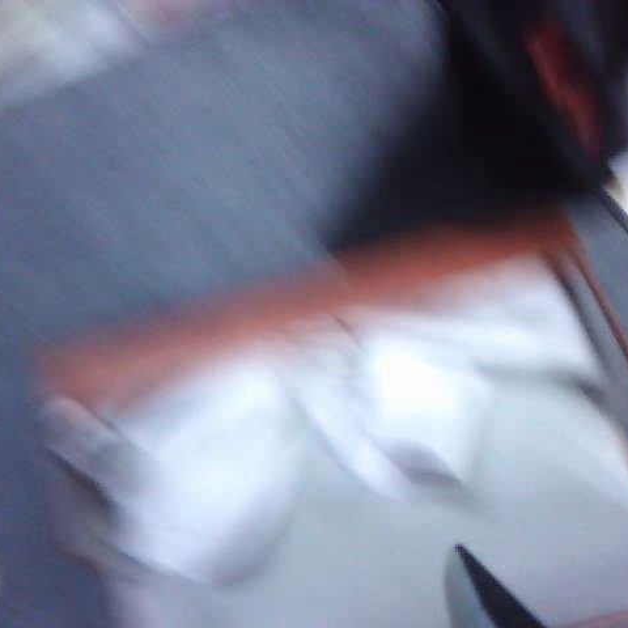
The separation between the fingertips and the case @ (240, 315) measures 87 mm.
